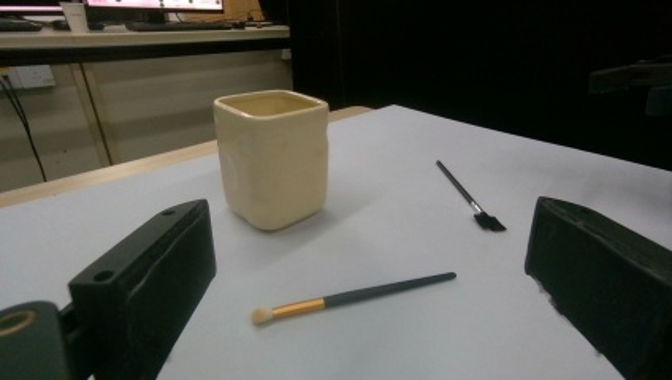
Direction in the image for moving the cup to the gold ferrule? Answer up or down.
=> down
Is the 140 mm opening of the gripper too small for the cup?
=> no
